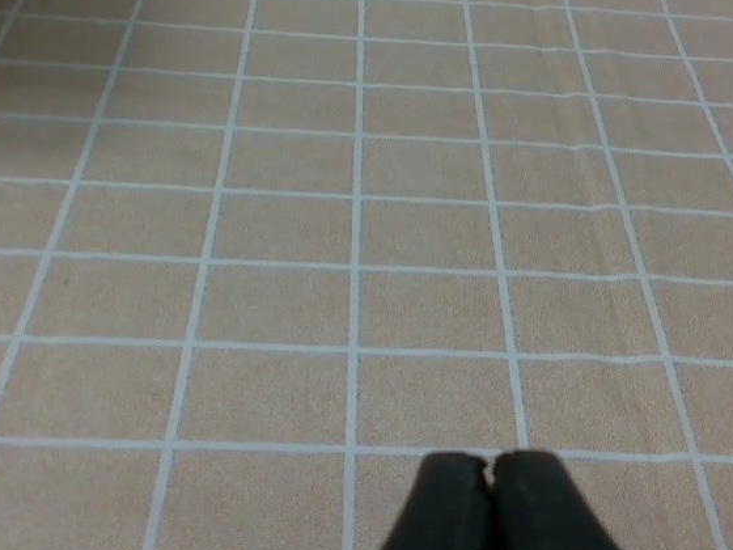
Can you see whether the surface at (x=500, y=507) or the surface at (x=457, y=55) is farther from the camera? -> the surface at (x=457, y=55)
What's the distance to the surface at (x=47, y=73) from the camera position? -> about 47.5 cm
how far apart the surface at (x=217, y=478) and the surface at (x=575, y=151) -> about 20.8 cm
Which is nearer to us in this shot, the surface at (x=433, y=400) or the surface at (x=284, y=190)? -> the surface at (x=433, y=400)
Checking: how far is the surface at (x=217, y=478) from my camera right now? -> about 31.9 cm
What's the z-distance of the surface at (x=575, y=151) from the camera? -> about 45.6 cm
What is the true 3D distance from the surface at (x=457, y=55) to the surface at (x=500, y=507)? -> about 42.5 cm
